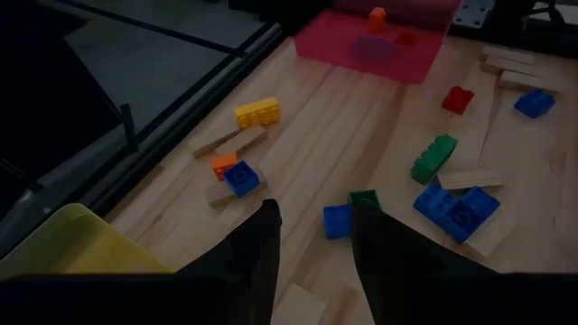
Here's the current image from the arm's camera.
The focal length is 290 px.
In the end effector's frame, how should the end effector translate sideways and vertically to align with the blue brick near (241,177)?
0.070 meters to the left / 0.078 meters down
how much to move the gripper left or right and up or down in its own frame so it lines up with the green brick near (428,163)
0.152 meters to the right / 0.061 meters down
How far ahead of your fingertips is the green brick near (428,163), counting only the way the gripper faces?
0.229 meters
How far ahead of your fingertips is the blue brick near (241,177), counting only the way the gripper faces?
0.229 meters
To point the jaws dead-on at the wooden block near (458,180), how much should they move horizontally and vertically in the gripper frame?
0.189 meters to the right / 0.080 meters down
